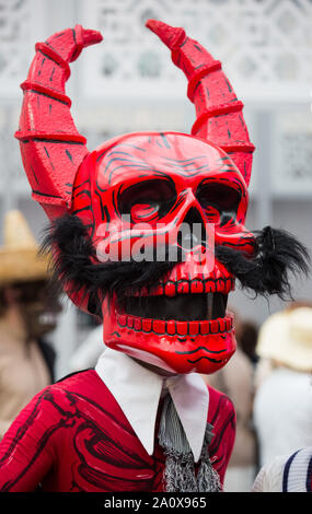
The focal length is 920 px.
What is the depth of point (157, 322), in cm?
164.0
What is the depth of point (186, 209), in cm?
166.9
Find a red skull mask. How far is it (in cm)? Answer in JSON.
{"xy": [148, 201], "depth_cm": 171.7}
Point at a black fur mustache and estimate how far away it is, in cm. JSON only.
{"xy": [150, 273], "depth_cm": 163.2}
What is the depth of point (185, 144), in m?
1.756
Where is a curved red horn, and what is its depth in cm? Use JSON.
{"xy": [53, 119], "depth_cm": 182.0}
